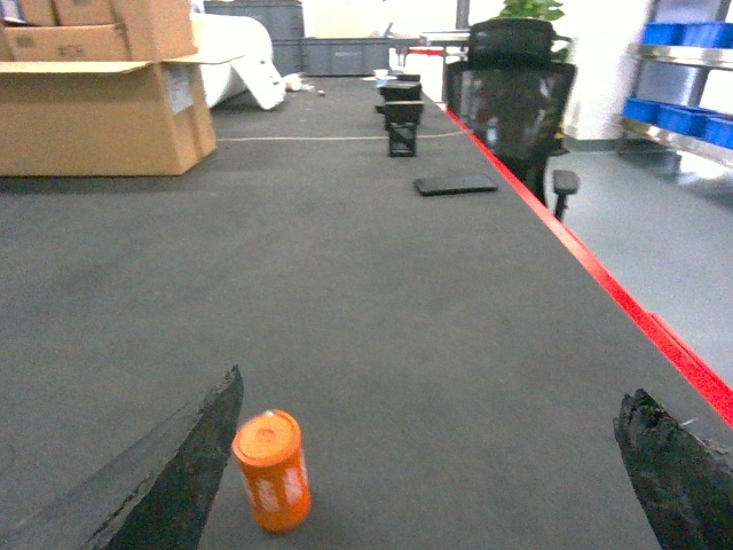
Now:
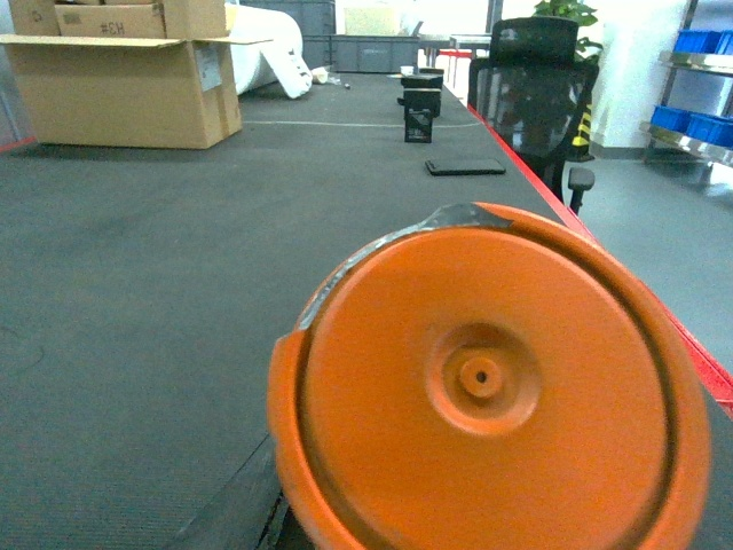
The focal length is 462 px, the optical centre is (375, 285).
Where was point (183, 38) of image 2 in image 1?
[150, 60]
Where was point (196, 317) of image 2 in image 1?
[188, 393]
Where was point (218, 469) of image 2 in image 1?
out of view
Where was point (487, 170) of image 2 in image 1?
[479, 187]
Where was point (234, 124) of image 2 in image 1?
[208, 145]
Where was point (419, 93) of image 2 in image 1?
[402, 106]
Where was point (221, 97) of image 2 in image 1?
[193, 119]
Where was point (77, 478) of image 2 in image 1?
out of view
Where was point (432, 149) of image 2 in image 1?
[418, 164]
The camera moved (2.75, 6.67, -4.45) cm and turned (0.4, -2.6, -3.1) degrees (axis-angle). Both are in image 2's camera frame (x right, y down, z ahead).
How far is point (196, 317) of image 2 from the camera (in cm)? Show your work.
In image 1: (188, 393)
Lens distortion: small
Without the rotation = (188, 393) rotated by (-0.4, 2.6, 3.1) degrees = (206, 385)
Parallax in y = 385 - 317 = 68 px
Pixels from centre = 385 - 285 = 100 px
Depth = (focal length × move down - pixels from centre × move ahead) / parallax = (462 × 6.67 - 100 × (-4.45)) / 68 = (3081.54 - (-445)) / 68 = 3526.54 / 68 = 51.9 cm
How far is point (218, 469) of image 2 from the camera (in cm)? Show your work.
In image 1: out of view, so can't triangulate
Estimated depth ≈ 34.7 cm
